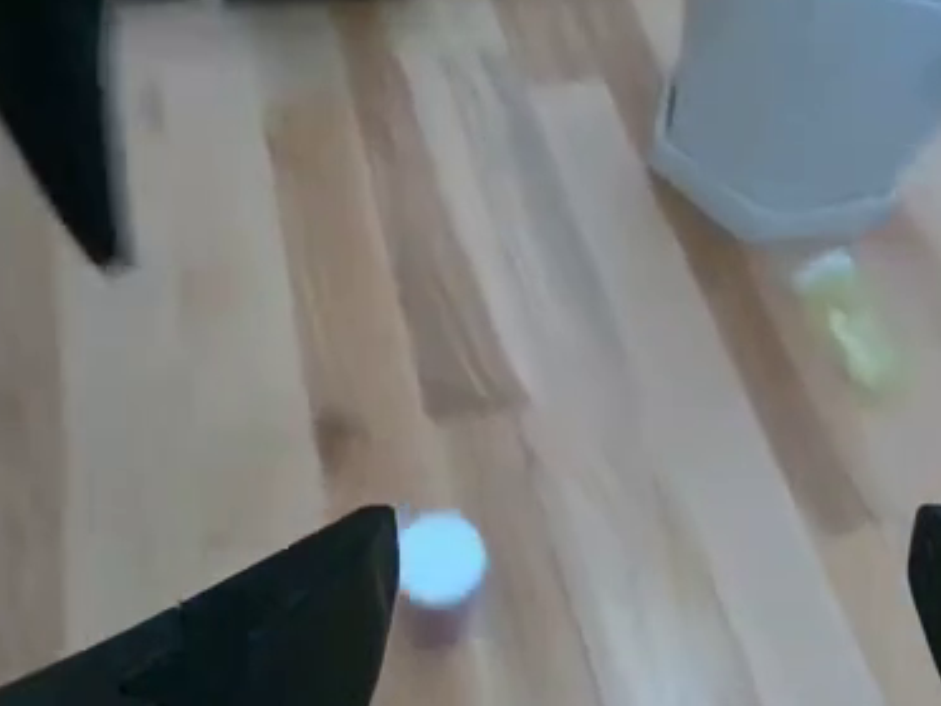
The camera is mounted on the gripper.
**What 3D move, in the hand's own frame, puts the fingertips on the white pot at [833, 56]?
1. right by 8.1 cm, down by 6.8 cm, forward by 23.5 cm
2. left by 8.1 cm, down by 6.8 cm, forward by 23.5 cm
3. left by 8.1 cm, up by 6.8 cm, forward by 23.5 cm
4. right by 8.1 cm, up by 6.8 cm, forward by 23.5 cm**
4. right by 8.1 cm, up by 6.8 cm, forward by 23.5 cm

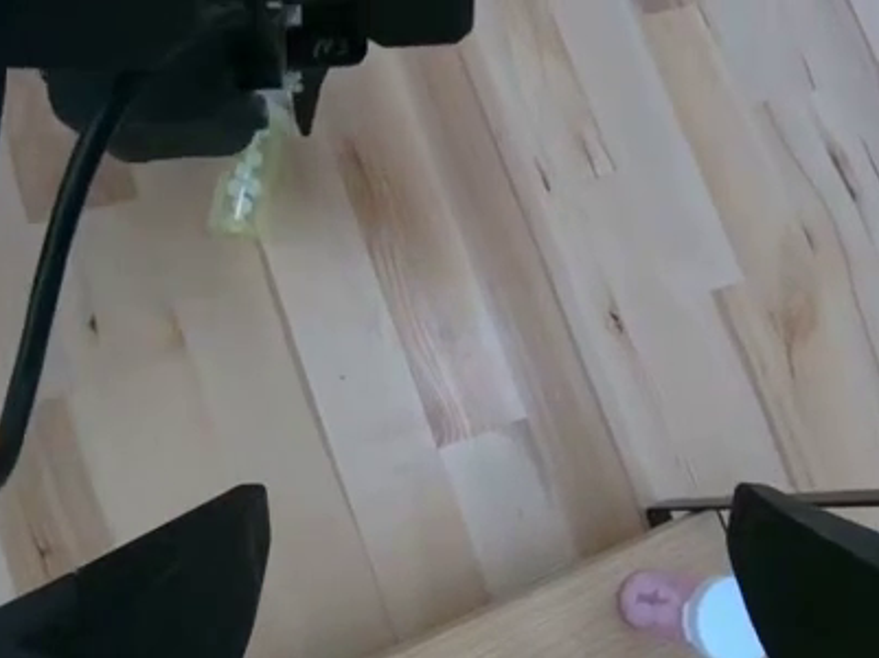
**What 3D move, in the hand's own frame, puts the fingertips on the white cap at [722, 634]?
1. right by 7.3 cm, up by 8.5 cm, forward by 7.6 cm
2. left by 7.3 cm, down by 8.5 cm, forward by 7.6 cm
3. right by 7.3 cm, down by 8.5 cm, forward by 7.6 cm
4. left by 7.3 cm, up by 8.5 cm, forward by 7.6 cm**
3. right by 7.3 cm, down by 8.5 cm, forward by 7.6 cm

